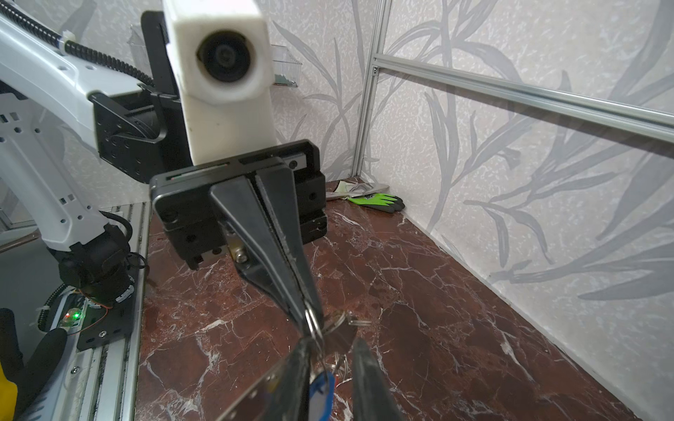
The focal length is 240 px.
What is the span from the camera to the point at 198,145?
134 millimetres

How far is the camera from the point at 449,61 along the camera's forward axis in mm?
597

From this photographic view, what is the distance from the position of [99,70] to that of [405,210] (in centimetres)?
76.3

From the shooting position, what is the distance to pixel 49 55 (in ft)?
0.69

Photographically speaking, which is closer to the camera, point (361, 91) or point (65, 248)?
point (65, 248)

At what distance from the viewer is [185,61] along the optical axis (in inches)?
3.58

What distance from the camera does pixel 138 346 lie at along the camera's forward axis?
0.40m

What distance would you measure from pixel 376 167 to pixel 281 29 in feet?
1.69

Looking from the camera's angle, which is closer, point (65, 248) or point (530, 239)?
point (65, 248)

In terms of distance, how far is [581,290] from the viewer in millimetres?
458

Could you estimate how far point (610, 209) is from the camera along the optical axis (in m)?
0.41

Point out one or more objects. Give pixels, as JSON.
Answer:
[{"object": "blue key", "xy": [322, 386]}]

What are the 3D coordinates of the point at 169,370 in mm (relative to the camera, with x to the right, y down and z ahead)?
(-252, 235, 376)

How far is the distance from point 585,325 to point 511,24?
1.882ft

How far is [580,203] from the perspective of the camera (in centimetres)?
43.8

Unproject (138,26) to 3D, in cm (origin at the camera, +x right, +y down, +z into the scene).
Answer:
(-41.9, -38.4, 52.2)

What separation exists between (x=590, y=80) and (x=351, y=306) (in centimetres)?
56.5

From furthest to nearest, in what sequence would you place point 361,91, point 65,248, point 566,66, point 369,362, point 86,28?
point 361,91 → point 86,28 → point 566,66 → point 65,248 → point 369,362
